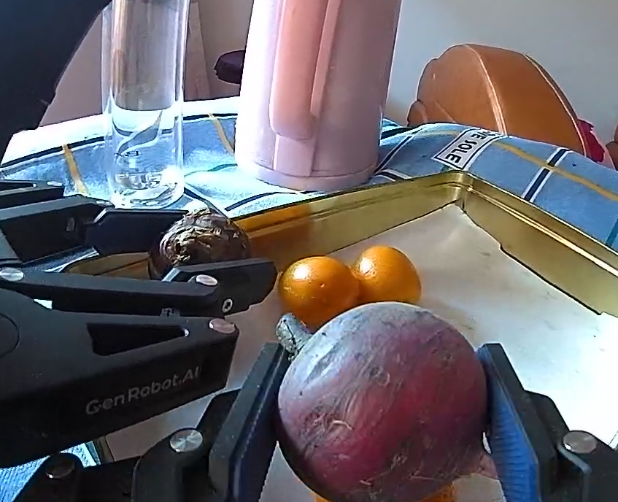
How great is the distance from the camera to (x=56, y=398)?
73mm

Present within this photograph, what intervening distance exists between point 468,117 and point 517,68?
0.740 feet

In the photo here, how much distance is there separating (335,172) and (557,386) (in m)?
0.252

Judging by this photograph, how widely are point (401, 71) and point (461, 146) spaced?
2103mm

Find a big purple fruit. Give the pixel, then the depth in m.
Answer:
(384, 403), 0.086 m

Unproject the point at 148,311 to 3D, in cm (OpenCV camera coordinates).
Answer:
(-4.5, 1.7, 12.0)

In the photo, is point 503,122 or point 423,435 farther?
point 503,122

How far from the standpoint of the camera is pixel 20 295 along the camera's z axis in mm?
91

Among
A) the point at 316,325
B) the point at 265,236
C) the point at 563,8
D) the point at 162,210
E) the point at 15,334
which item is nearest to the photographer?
the point at 15,334

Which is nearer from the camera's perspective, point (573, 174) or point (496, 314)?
point (496, 314)

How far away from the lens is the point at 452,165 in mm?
374

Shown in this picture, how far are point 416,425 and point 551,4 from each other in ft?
8.454

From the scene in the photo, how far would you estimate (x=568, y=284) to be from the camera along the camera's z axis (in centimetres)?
26.7

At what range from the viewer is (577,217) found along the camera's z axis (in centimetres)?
30.9

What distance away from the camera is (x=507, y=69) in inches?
46.27

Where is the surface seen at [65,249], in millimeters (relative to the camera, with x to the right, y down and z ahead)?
(-99, 0, 162)

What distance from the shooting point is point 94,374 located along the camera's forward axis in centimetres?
8.1

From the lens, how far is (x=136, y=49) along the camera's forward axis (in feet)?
0.902
